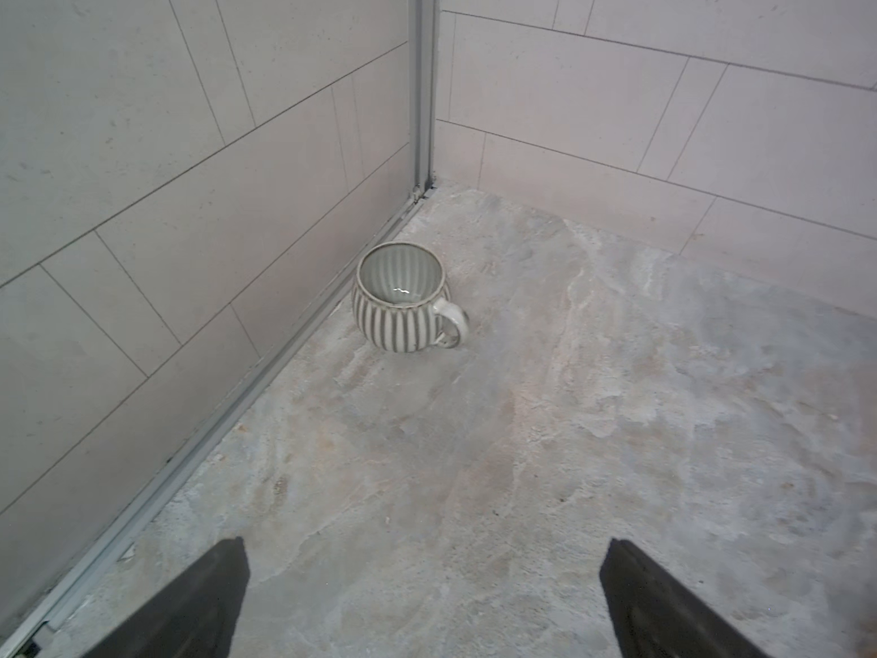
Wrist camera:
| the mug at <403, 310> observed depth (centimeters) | 34.5 |
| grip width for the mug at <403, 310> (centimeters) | 9.2 |
